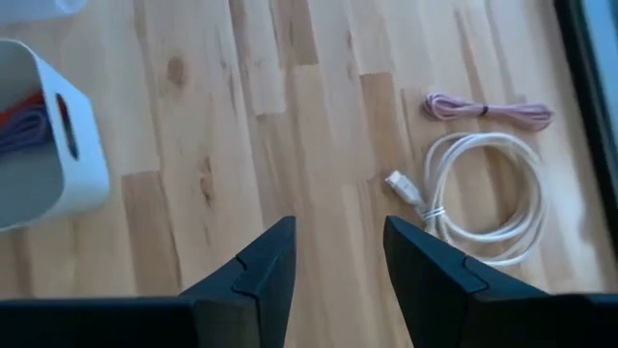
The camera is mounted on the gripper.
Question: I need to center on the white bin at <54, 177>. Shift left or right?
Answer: Left, I think.

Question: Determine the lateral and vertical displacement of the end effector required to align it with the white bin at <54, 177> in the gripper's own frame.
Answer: It's 26.1 cm to the left and 5.1 cm down in the gripper's frame.

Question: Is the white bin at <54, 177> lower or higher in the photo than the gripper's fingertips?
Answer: The white bin at <54, 177> is higher in the photo.

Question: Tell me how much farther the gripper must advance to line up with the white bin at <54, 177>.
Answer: 18.1 cm from the fingertips.

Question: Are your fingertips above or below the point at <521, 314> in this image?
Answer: The fingertips appear above the point at <521, 314> in the image.

